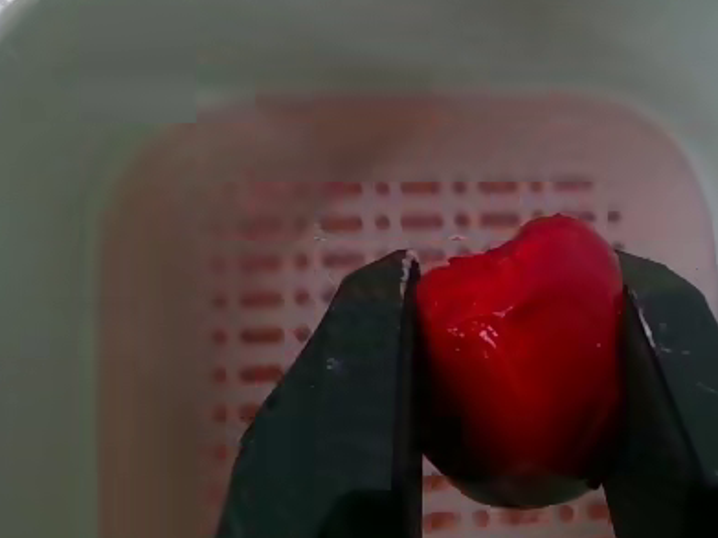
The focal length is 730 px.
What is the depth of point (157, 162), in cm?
15.4
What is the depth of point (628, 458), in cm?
7.0
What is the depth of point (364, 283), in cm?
7.8
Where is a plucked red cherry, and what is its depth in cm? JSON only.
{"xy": [518, 320], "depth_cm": 7.1}
